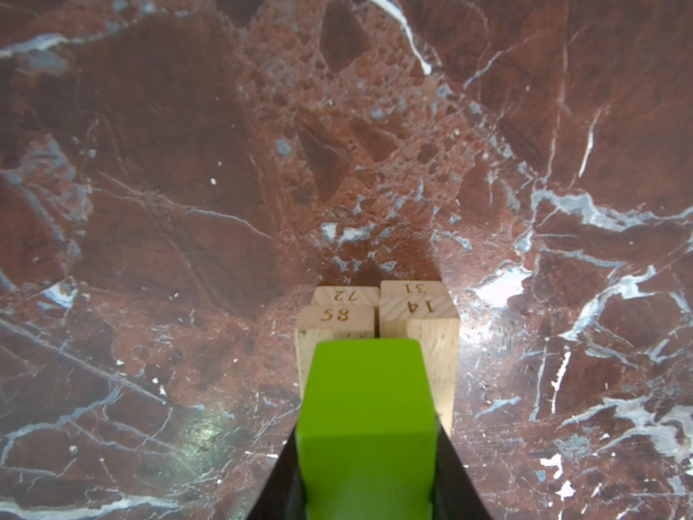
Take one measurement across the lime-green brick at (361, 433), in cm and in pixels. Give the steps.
True span ≈ 2.9 cm
Edges: (296, 433), (437, 433)
Span in the image = 437 - 296 = 141 px
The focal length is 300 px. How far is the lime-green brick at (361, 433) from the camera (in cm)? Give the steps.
Distance = focal length × true span / span in the image = 300 × 2.9 / 141 = 6.2 cm
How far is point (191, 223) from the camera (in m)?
0.109
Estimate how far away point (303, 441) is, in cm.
6.2
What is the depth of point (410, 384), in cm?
7.3
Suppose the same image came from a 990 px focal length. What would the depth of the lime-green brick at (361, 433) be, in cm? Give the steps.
Distance = focal length × true span / span in the image = 990 × 2.9 / 141 = 20.4 cm
